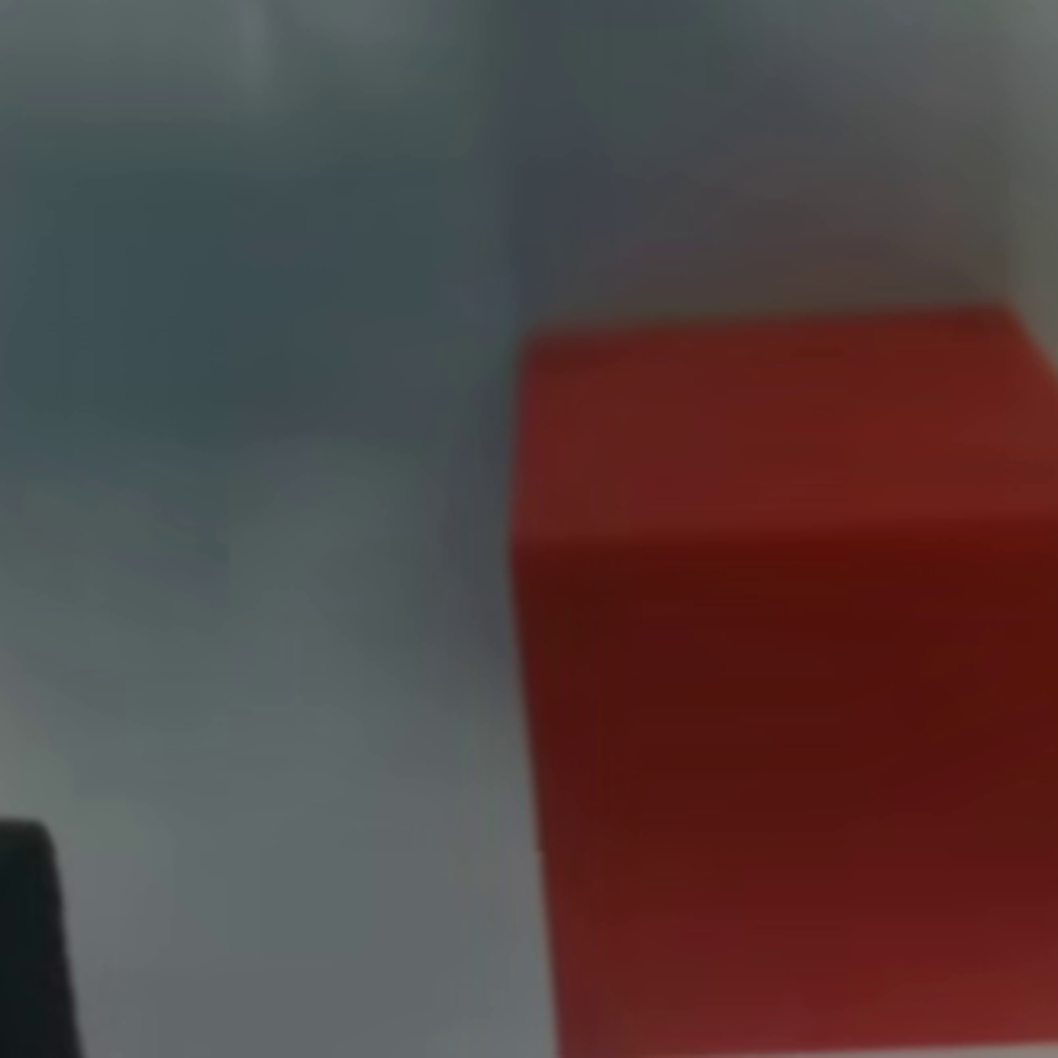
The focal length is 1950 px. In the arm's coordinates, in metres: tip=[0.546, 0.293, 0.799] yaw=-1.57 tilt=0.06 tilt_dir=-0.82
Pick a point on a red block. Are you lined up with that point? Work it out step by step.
Red block: at (820, 678)
Spot straight below the gripper: (709, 843)
Gap right in the picture: about 0.007 m
Gap up in the picture: about 0.012 m
Picture right, in the arm's axes = (cos(yaw), sin(yaw)) = (cos(-1.57), sin(-1.57)) = (0.001, -1.000)
Picture up, in the arm's axes = (-sin(yaw), cos(yaw)) = (1.000, 0.001)
Move = gap right * picture right + gap up * picture up = 0.007 * (0.001, -1.000) + 0.012 * (1.000, 0.001) = (0.012, -0.007) m
Goal = tip + move = (0.546, 0.293) + (0.012, -0.007) = (0.558, 0.286) m
Distance to move = sqrt(0.012^2 + (-0.007)^2) = 0.014 m
Lined up (within 0.02 m)? 0.014 < 0.02, so yes
